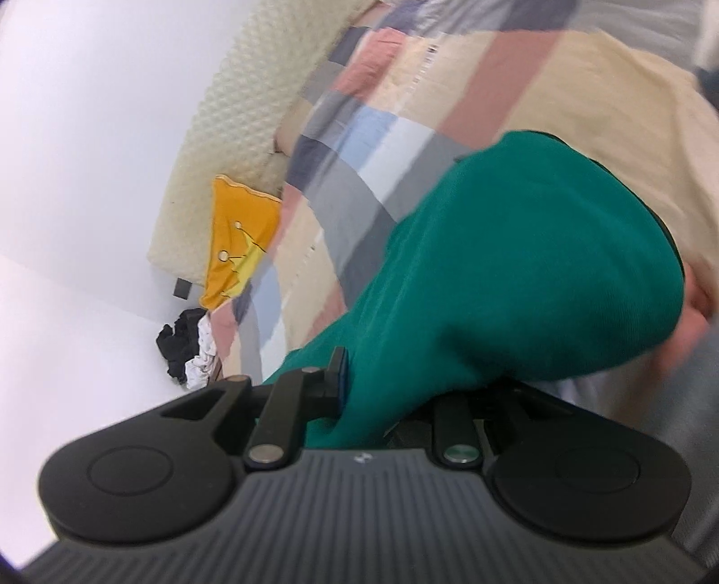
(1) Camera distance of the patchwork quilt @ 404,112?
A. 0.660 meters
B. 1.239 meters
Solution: A. 0.660 meters
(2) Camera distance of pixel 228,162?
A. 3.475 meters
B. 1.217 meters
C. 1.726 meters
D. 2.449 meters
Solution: B. 1.217 meters
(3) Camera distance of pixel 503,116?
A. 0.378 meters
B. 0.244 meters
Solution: A. 0.378 meters
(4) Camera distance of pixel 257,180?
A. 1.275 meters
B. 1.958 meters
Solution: A. 1.275 meters
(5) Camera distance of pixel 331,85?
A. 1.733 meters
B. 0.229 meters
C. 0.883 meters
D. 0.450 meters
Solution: C. 0.883 meters
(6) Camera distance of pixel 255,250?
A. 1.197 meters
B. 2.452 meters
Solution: A. 1.197 meters
